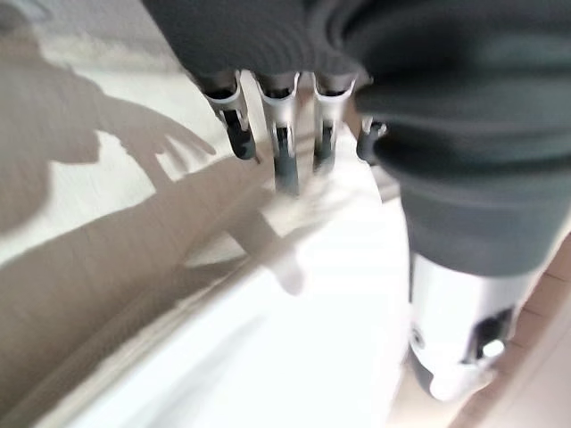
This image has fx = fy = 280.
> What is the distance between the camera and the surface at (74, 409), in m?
0.125
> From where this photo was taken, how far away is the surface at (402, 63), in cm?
6.1
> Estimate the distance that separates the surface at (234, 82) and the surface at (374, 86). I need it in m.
0.074
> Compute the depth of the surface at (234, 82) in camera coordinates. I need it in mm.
121
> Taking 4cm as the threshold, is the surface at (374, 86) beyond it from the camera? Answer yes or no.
yes
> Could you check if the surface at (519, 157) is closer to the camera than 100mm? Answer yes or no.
yes
